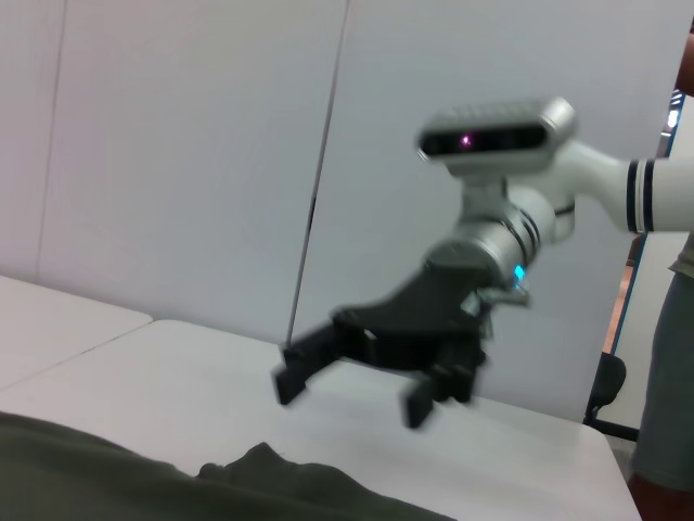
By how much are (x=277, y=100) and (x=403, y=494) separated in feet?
1.69

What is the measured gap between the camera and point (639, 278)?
253.9cm

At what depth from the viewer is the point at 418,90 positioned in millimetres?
811

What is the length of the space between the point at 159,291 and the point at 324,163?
0.30m

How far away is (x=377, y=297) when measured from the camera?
2.839 feet

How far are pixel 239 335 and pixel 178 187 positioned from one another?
21.9 cm

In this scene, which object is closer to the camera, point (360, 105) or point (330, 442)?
point (330, 442)

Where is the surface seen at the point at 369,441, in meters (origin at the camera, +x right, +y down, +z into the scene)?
(0.029, 0.174, 0.654)

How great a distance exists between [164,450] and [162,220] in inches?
16.72

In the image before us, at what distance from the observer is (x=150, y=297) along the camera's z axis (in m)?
0.94

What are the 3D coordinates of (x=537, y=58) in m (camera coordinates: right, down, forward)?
(0.230, -0.240, 0.773)

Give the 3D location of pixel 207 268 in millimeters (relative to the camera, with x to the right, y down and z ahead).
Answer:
(-181, 5, 911)

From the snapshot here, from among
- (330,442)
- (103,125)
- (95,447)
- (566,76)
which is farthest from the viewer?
(103,125)

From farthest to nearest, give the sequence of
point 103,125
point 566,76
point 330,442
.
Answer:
point 103,125, point 566,76, point 330,442

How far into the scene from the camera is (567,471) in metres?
0.67

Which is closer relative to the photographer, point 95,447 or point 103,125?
point 95,447

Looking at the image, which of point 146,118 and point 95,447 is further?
point 146,118

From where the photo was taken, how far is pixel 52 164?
0.94 metres

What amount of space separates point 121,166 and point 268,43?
265 millimetres

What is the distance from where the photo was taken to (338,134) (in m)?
0.84

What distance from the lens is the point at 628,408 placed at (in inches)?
103.96

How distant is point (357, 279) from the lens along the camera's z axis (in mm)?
867

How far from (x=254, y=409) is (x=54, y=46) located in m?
0.59
